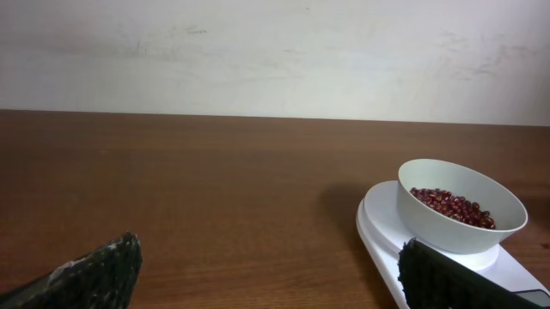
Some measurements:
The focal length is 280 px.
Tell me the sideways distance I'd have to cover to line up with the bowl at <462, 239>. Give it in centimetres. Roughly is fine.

About 17 centimetres right, I think.

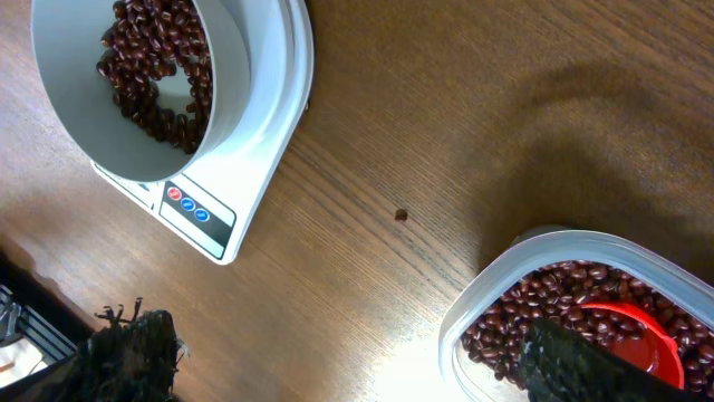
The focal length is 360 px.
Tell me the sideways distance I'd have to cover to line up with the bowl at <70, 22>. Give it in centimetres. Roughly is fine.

About 16 centimetres left, I think.

